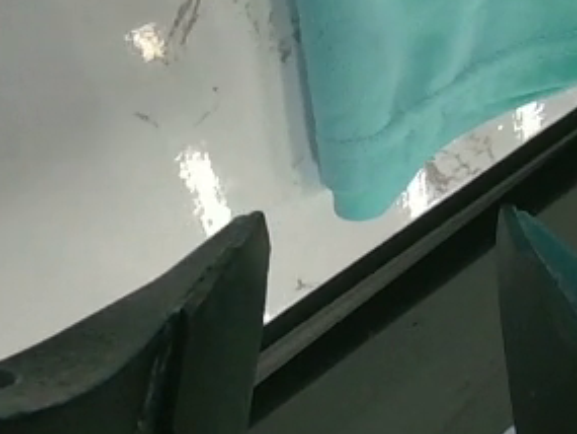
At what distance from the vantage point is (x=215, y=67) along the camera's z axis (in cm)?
17.5

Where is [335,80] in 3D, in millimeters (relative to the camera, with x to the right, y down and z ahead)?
(11, -31, 180)

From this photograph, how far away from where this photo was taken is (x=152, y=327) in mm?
96

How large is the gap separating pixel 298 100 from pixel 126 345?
0.369 ft

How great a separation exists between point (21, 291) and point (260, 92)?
67 mm

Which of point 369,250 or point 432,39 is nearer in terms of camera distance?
point 432,39

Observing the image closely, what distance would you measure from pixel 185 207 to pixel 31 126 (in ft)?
0.143

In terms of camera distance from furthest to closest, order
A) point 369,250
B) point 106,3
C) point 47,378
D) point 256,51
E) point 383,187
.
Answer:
1. point 369,250
2. point 383,187
3. point 256,51
4. point 106,3
5. point 47,378

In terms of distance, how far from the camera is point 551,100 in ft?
0.832

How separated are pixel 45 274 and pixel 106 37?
0.178 feet

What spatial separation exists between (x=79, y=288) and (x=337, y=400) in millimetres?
110

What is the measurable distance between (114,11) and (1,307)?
0.067 m

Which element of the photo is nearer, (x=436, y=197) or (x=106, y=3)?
(x=106, y=3)

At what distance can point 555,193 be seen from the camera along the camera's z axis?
0.943 feet

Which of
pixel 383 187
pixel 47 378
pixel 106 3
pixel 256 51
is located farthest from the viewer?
pixel 383 187

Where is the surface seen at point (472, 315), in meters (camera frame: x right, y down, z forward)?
(0.067, 0.036, 0.289)

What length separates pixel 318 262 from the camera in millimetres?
228

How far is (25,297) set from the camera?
7.04 inches

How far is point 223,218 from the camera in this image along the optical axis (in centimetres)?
19.9

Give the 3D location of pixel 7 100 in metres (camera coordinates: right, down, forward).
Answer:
(-0.052, -0.022, 0.153)

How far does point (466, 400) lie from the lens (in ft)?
1.033

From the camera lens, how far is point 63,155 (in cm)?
16.6
